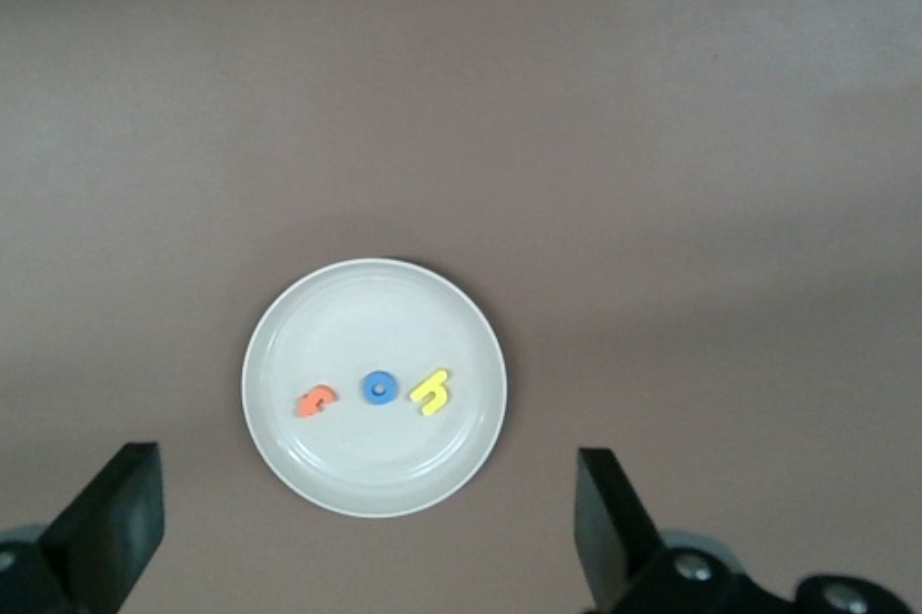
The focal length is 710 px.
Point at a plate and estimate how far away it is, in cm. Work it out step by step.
Pixel: (374, 368)
Opposite edges: (243, 388), (505, 388)
Size in the image = 505 - 243 = 262 px
Real size: about 19.8 cm
Depth = focal length * real size / size in the image = 710 * 19.8 / 262 = 53.7 cm
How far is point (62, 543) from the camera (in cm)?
11.3
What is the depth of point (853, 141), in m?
0.536
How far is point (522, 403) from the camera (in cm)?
54.9
